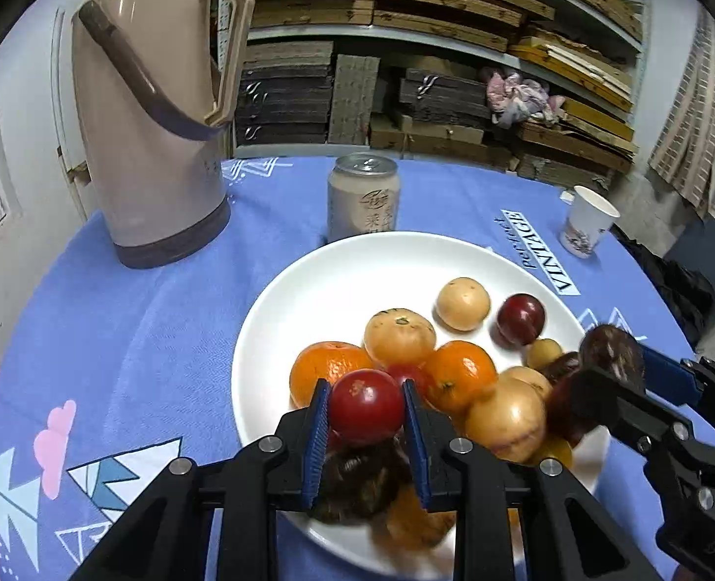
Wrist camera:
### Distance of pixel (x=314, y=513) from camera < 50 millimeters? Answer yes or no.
No

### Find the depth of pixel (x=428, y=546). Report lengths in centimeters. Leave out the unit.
9.1

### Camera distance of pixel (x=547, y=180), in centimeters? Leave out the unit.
110.6

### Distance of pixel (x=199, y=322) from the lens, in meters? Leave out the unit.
0.222

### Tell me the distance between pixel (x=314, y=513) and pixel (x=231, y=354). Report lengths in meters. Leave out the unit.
0.134

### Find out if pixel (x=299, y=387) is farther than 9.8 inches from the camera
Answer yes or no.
No

